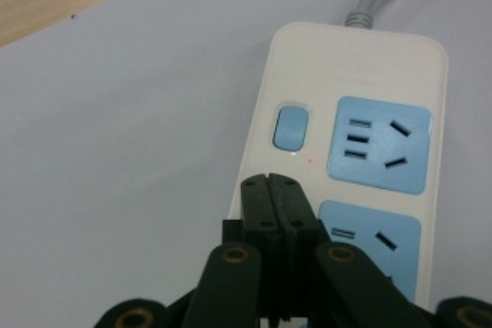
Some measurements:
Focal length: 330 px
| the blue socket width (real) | 3.4 centimeters. |
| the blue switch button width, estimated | 1.1 centimeters. |
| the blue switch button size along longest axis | 1.7 centimeters. |
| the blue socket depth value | 11.9 centimeters. |
